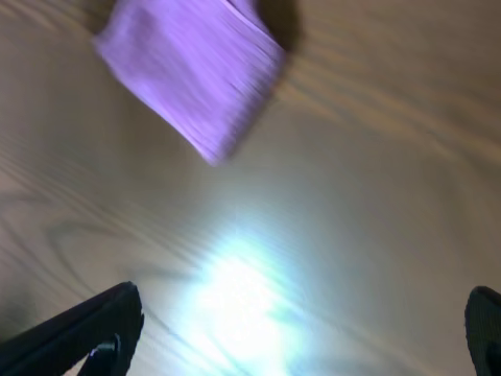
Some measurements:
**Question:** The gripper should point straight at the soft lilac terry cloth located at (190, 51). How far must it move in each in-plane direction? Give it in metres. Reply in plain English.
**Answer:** Adjust 0.095 meters left and 0.056 meters up.

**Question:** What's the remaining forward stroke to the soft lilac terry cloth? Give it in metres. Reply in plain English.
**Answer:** 0.239 meters along the approach axis.

